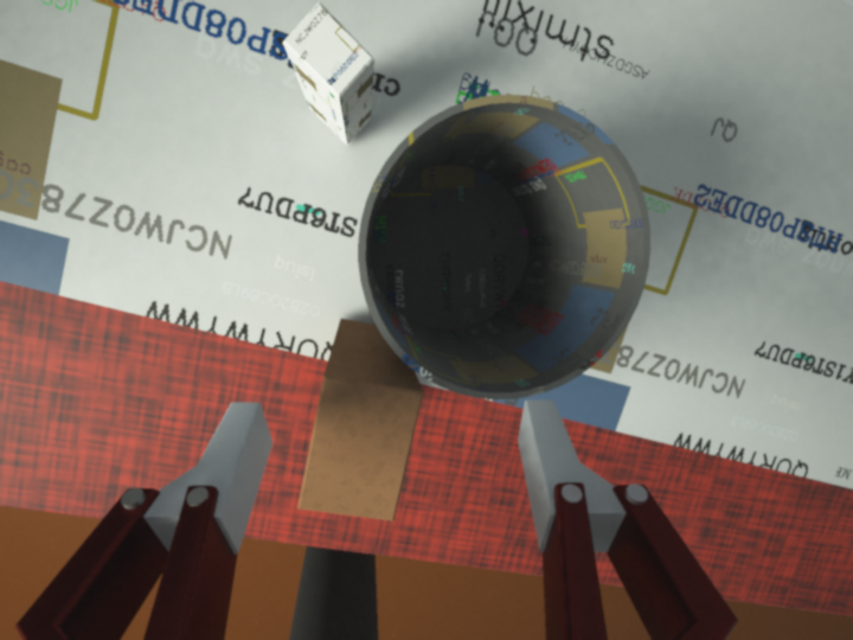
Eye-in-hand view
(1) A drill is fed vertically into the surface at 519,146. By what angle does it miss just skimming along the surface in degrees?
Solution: 1
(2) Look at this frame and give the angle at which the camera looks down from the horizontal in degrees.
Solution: 78
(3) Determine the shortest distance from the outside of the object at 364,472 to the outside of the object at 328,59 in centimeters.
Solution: 9.6
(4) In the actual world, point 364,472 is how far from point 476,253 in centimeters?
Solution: 15.1
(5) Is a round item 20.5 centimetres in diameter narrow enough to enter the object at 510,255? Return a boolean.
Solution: false
